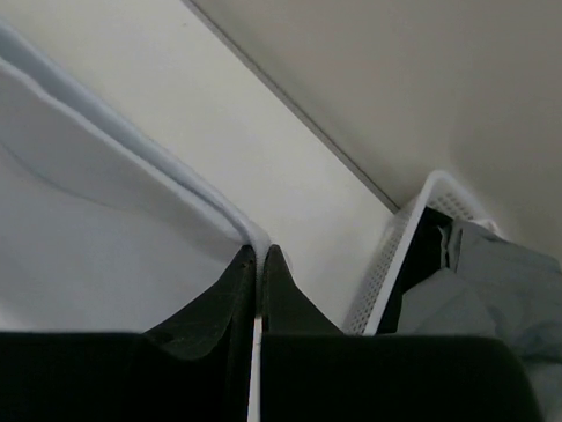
Query: depth of the point at column 258, row 182
I need it in inches.
Result: About 23.2 in.
Query: What's the distance to the point at column 337, row 271 from the camera position? I need it in inches.
Result: That's 24.5 in.
Query: How far is the point at column 437, row 66 from where the picture was taken? I need it in inches.
Result: Depth: 21.0 in.
Query: Depth of the point at column 377, row 95 from the viewer? I need it in inches.
Result: It's 23.8 in away.
Query: What distance separates the point at column 346, row 96 from the camera? I need it in inches.
Result: It's 24.8 in away.
